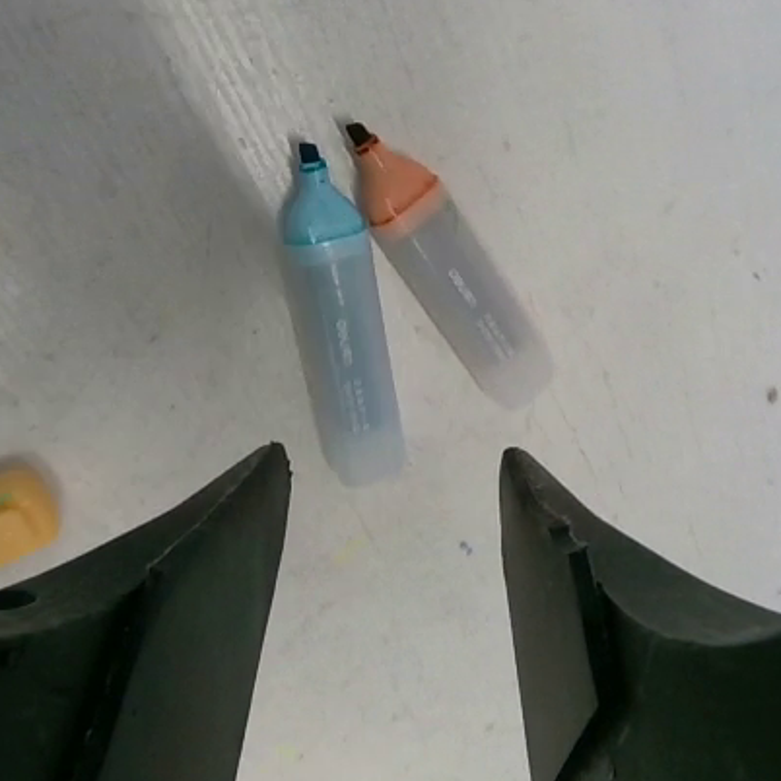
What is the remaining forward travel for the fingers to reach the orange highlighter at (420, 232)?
Ignoring sideways offset, the orange highlighter at (420, 232) is ahead of the fingertips along the gripper's pointing direction by 82 mm.
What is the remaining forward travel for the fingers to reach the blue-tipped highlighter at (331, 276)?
Ignoring sideways offset, the blue-tipped highlighter at (331, 276) is ahead of the fingertips along the gripper's pointing direction by 69 mm.
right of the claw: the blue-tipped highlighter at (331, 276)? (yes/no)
no
